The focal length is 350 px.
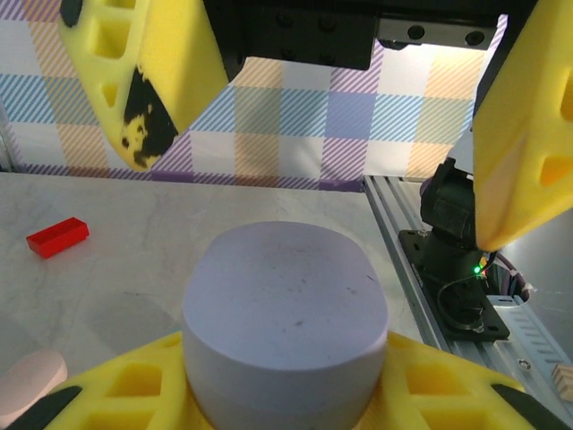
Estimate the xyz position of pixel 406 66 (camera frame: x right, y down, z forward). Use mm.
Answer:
(224, -267, 623)

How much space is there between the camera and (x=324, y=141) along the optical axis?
2.278 ft

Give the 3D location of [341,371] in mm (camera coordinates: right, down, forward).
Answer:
(9, 24, 55)

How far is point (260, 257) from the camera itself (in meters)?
0.08

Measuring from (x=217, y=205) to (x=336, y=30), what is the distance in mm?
486

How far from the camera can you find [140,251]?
0.47 meters

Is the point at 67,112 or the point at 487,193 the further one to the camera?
the point at 67,112

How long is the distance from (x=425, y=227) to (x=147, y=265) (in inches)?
16.59

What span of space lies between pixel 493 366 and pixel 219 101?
581mm

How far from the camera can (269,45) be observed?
0.14 metres

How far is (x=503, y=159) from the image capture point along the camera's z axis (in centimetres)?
7.4

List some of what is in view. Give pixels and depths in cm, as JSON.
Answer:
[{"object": "case", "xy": [286, 322], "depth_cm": 5.9}, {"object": "red block", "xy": [57, 237], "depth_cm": 44.8}]

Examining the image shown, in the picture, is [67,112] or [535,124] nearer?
[535,124]

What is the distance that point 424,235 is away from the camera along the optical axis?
0.53 metres

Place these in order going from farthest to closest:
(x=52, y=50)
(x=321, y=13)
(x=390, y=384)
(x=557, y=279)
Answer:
(x=52, y=50)
(x=557, y=279)
(x=321, y=13)
(x=390, y=384)

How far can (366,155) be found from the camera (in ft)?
2.32

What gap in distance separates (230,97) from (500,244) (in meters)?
0.64

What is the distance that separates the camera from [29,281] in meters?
0.41
